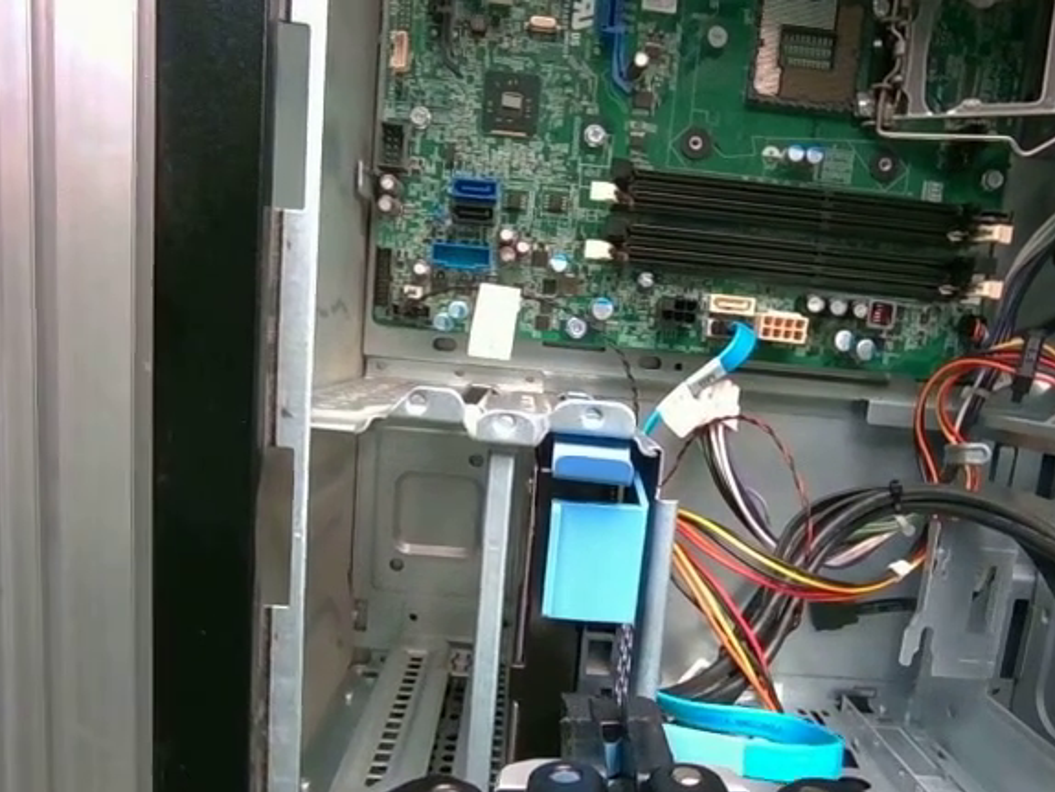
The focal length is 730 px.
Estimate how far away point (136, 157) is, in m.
0.286
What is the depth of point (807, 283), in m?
0.285
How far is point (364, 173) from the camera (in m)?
0.263
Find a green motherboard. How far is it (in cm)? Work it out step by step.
Location: (715, 114)
Edge pixels: (375, 165), (1001, 193)
Size in pixels = sqrt((1001 - 375)^2 + (193 - 165)^2) = 627 px
Actual size: about 24.4 cm
Distance = focal length * actual size / size in pixels = 730 * 24.4 / 627 = 28.4 cm
